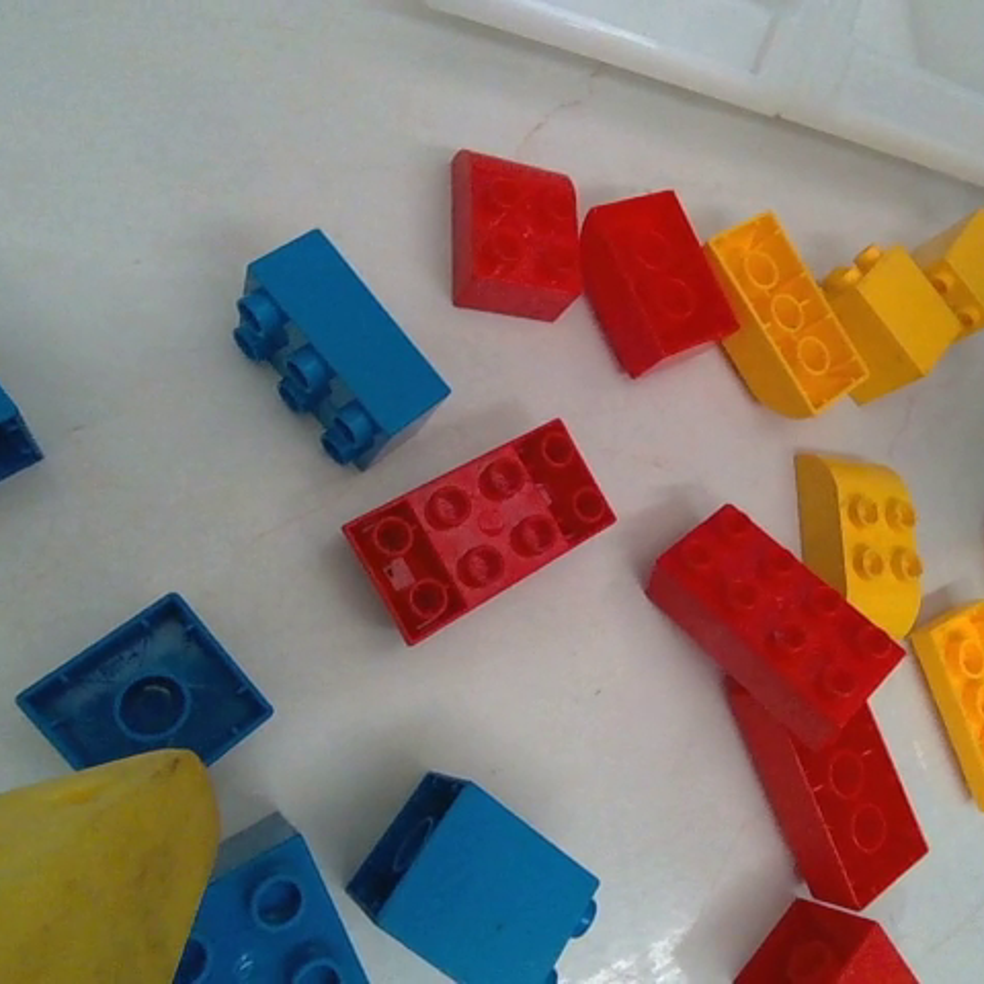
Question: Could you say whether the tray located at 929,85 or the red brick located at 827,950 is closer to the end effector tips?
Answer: The red brick

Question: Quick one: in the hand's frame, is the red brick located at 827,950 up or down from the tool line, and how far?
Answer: Down by 126 mm

